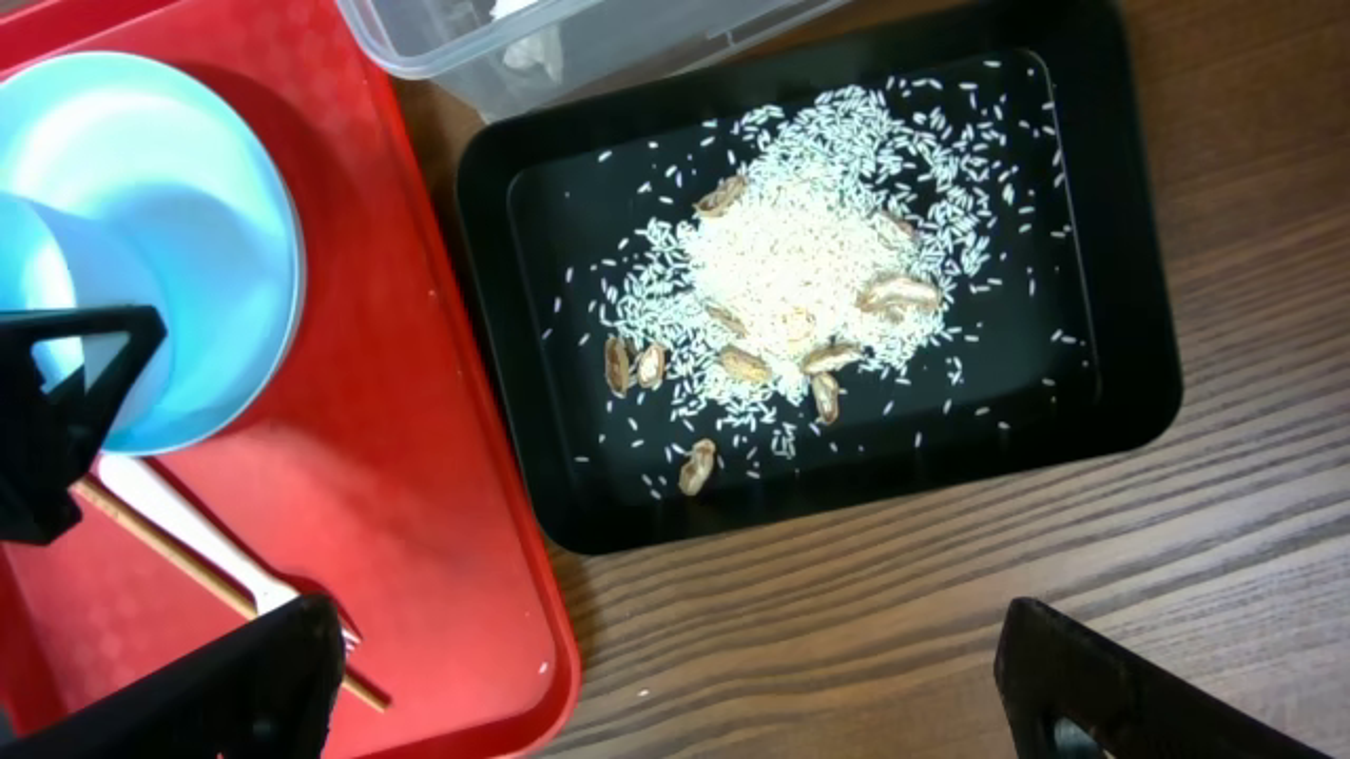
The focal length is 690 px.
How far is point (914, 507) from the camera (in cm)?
32.0
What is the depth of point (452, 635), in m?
0.34
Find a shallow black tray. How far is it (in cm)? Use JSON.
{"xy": [551, 203], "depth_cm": 31.7}
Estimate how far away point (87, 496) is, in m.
0.35
